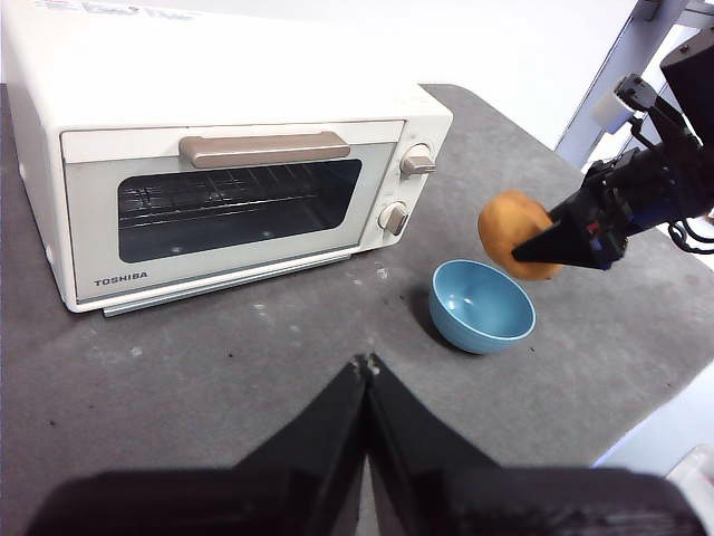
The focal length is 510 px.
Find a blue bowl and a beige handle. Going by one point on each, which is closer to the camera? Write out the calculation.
Blue bowl: at (482, 312), depth ≈ 60.0 cm
Beige handle: at (293, 147), depth ≈ 39.7 cm
Depths: 39.7 < 60.0
Closer: beige handle
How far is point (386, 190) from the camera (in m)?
0.54
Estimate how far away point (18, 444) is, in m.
0.37
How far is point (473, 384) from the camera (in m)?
0.54
